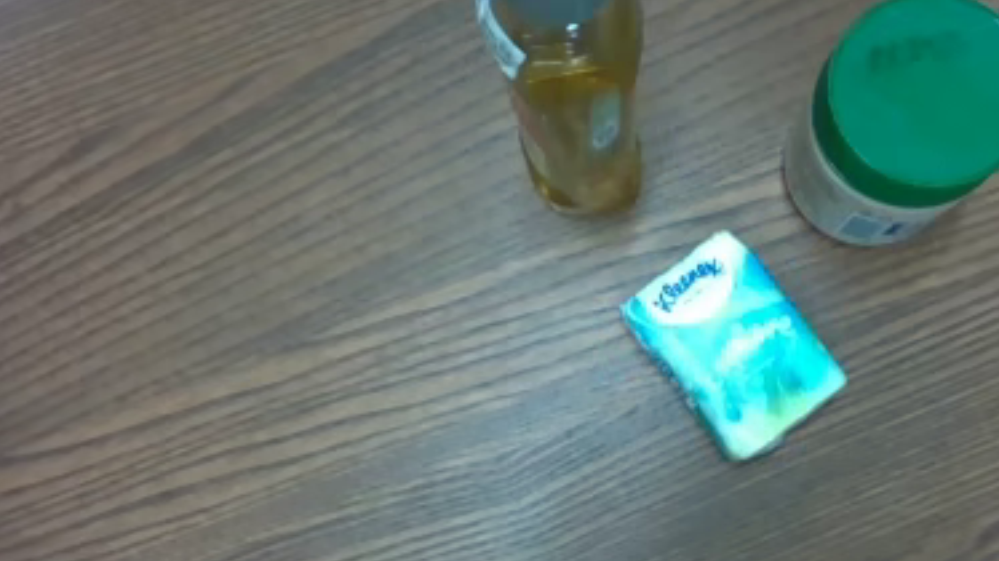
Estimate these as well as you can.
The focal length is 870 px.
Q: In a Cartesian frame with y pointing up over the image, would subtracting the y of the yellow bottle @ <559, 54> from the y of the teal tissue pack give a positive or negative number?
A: negative
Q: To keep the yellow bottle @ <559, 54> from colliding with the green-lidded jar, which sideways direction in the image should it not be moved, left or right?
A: right
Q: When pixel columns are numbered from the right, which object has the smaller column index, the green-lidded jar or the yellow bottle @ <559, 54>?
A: the green-lidded jar
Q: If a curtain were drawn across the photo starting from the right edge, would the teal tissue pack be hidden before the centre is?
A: yes
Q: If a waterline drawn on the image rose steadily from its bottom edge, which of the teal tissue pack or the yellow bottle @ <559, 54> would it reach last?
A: the yellow bottle
